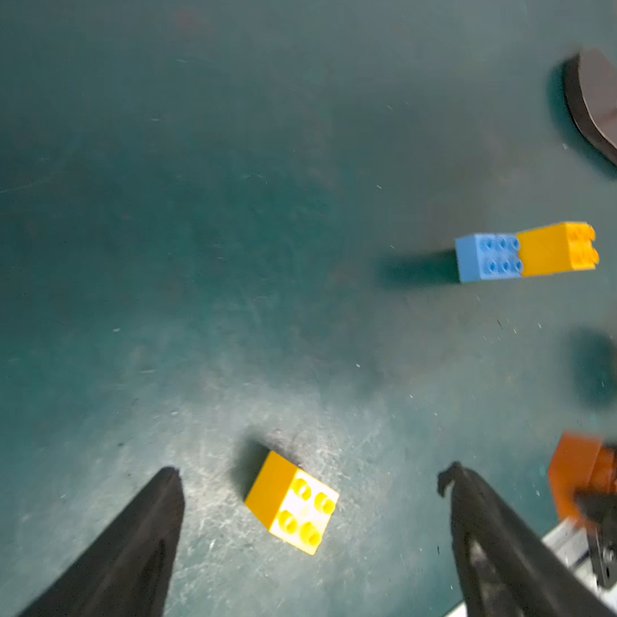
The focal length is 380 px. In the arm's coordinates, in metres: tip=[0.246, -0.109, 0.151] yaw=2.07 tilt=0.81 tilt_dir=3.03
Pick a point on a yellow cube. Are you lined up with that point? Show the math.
Yellow cube: at (292, 503)
Where the gripper would land if it went straight down: (188, 414)
Offset right in the picture ≈ 0.047 m
Offset up in the picture ≈ -0.041 m
Picture right, in the arm's axes = (cos(yaw), sin(yaw)) = (cos(2.07), sin(2.07)) = (-0.479, 0.878)
Picture up, in the arm's axes = (-sin(yaw), cos(yaw)) = (-0.878, -0.479)
Move = offset right · picture right + offset up · picture up = 0.047 · (-0.479, 0.878) + (-0.041) · (-0.878, -0.479) = (0.013, 0.061) m
Goal = tip + move = (0.246, -0.109) + (0.013, 0.061) = (0.259, -0.048) m
Distance to move = √(0.013² + 0.061²) = 0.062 m
Lined up (within 0.02 m)? 0.062 ≥ 0.02, so no
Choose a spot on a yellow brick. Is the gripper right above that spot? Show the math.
Yellow brick: at (554, 247)
Where the gripper would land if it went straight down: (188, 414)
Offset right in the picture ≈ 0.232 m
Offset up in the picture ≈ 0.100 m
Picture right, in the arm's axes = (cos(yaw), sin(yaw)) = (cos(2.07), sin(2.07)) = (-0.479, 0.878)
Picture up, in the arm's axes = (-sin(yaw), cos(yaw)) = (-0.878, -0.479)
Move = offset right · picture right + offset up · picture up = 0.232 · (-0.479, 0.878) + 0.100 · (-0.878, -0.479) = (-0.199, 0.156) m
Goal = tip + move = (0.246, -0.109) + (-0.199, 0.156) = (0.047, 0.047) m
Distance to move = √((-0.199)² + 0.156²) = 0.253 m
Lined up (within 0.02 m)? 0.253 ≥ 0.02, so no
